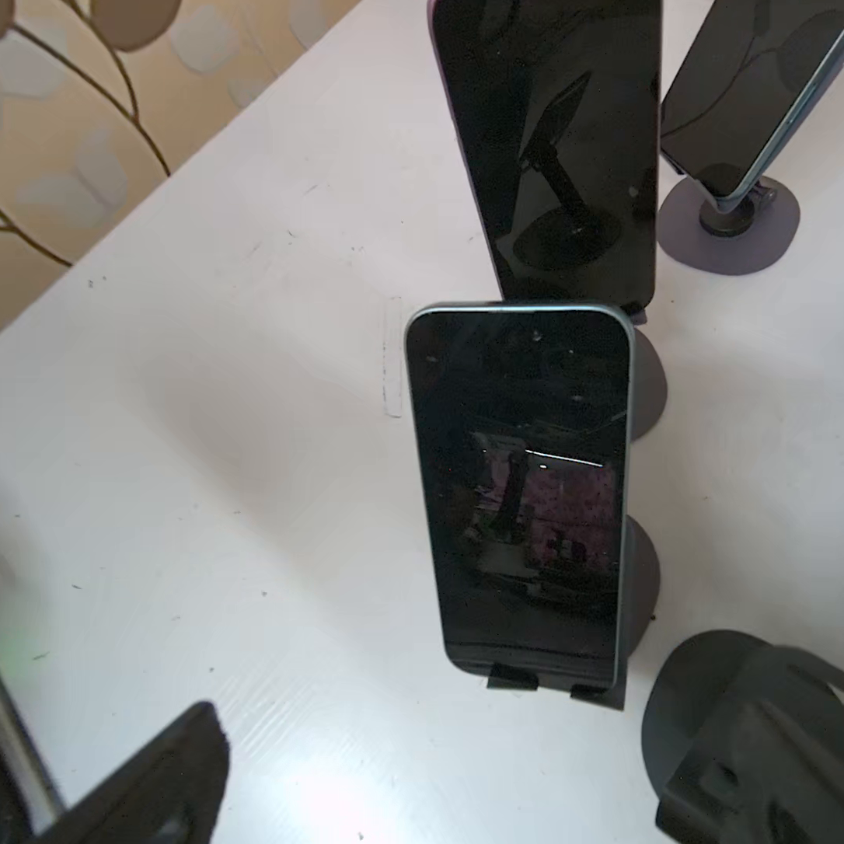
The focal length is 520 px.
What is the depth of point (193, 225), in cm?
44.8
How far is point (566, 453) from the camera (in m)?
0.17
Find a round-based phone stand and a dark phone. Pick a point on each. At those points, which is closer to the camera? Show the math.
Round-based phone stand: pixel (724, 243), depth: about 33.1 cm
Dark phone: pixel (549, 49), depth: about 16.5 cm
Depths: 16.5 < 33.1
Answer: dark phone
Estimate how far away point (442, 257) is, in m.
0.38
